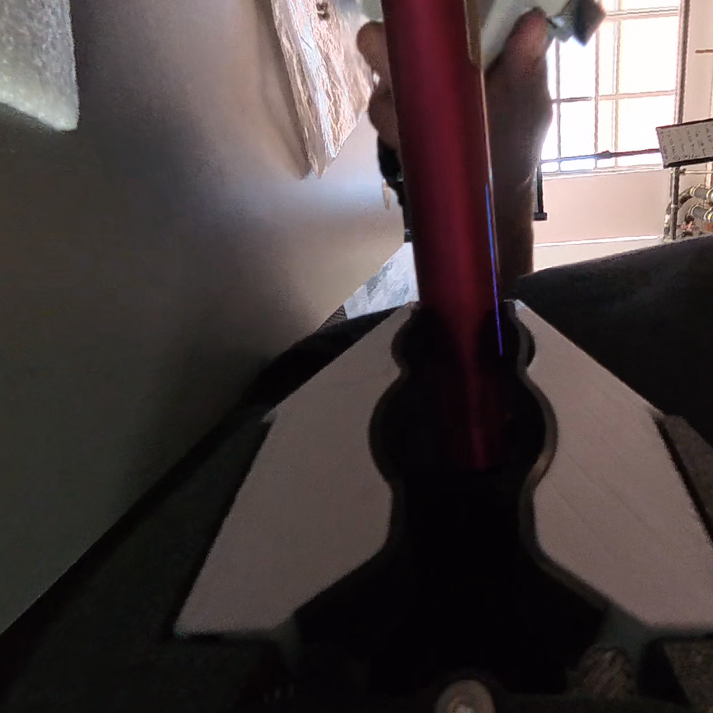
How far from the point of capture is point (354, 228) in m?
0.447

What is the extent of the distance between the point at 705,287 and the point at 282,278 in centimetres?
21.9

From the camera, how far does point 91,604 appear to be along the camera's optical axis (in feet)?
0.241

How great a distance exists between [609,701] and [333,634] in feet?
0.107

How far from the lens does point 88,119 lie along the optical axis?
0.600 feet

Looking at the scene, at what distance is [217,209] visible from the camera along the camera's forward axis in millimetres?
250

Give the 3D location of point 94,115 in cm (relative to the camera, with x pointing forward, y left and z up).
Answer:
(18.5, 7.3, 7.1)

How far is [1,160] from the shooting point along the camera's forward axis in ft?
0.510

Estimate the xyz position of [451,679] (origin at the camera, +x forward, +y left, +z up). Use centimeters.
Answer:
(5.3, -1.0, -3.2)

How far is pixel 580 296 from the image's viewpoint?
266mm

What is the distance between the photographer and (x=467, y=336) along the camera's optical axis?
13.5cm

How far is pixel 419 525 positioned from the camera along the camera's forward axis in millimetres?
182

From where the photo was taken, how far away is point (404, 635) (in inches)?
6.53

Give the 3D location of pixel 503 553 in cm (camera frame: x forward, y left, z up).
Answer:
(17.1, -4.9, -6.4)
